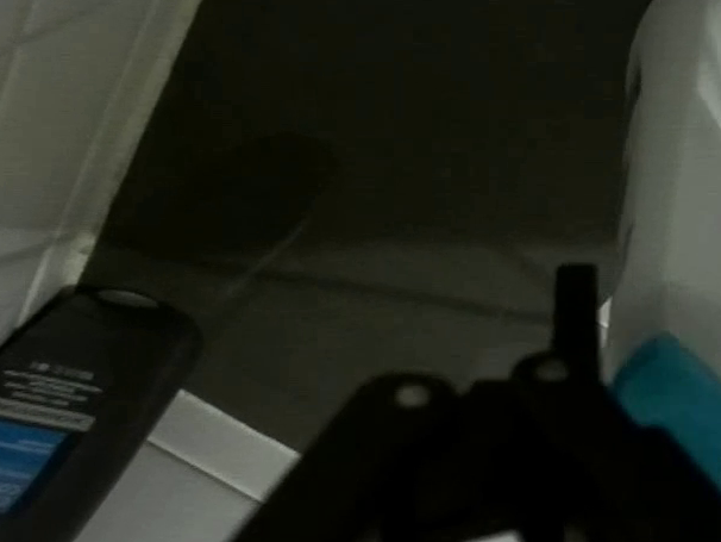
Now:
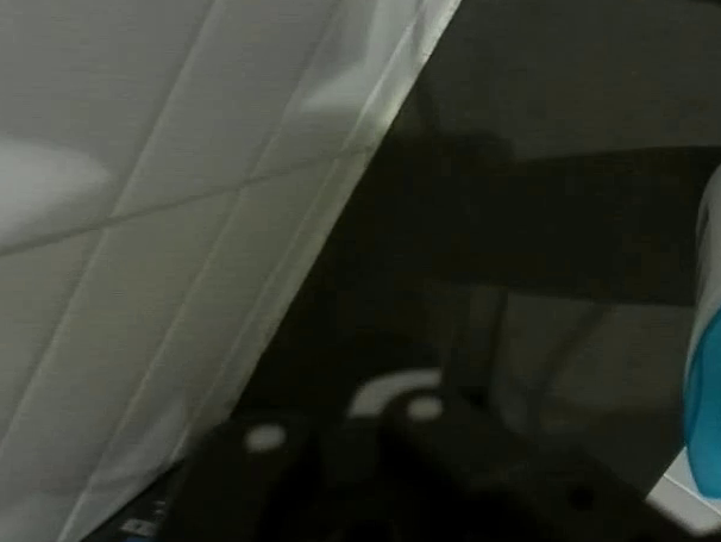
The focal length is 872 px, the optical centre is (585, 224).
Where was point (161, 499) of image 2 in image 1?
[21, 368]
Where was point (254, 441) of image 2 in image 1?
on the gripper
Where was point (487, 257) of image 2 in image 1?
[375, 91]
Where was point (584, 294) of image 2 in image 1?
[494, 138]
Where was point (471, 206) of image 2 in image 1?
[351, 28]
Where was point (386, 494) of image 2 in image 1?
on the gripper
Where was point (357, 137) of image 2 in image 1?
out of view
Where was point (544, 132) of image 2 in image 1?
out of view
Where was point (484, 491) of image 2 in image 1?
on the gripper
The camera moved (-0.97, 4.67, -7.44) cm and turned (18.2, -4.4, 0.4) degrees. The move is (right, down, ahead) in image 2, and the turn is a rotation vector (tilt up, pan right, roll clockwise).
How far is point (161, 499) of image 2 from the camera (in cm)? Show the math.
Same point in image 1: (21, 368)
Lens distortion: small
Without the rotation = (21, 368) rotated by (-18.2, 4.4, -0.4) degrees = (59, 668)
Parallax in y = 668 − 499 = 169 px
Pixels from centre = 668 − 224 = 444 px
Depth = (focal length × move down − pixels from centre × move ahead) ÷ parallax = (872 × 4.67 − 444 × (-7.44)) ÷ 169 = (4072.24 − (-3303.36)) ÷ 169 = 7375.6 ÷ 169 = 43.6 cm
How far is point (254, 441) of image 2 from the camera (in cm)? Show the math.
Same point in image 1: it moves with the camera, so can't triangulate
Depth ≈ 10.3 cm
